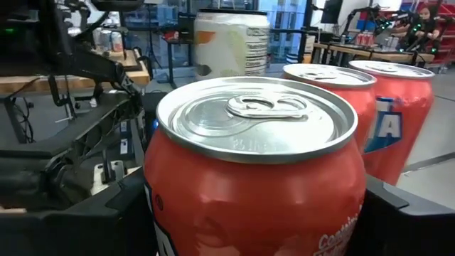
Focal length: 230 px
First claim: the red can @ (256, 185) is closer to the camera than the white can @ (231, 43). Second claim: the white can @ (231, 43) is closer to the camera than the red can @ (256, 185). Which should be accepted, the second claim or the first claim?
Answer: the first claim
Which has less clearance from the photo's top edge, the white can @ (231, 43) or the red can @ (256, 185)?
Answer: the white can
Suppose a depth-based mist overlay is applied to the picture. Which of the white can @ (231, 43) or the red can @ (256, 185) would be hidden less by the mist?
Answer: the red can
